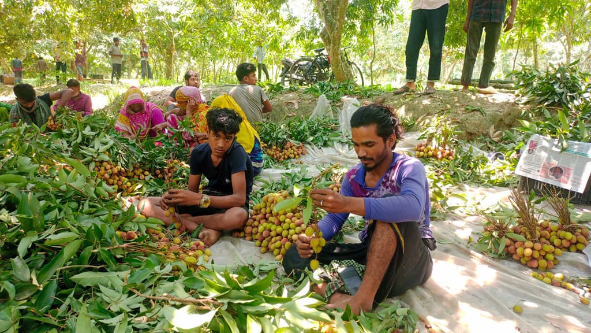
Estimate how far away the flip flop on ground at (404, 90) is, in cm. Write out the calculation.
Endpoints: (393, 93), (414, 90)
True size ≈ 35.4 cm
Size in the image = sqrt((414 - 393)^2 + (93 - 90)^2) = 21 px
Focal length ≈ 350 px
Distance = focal length * true size / size in the image = 350 * 35.4 / 21 = 590.0 cm
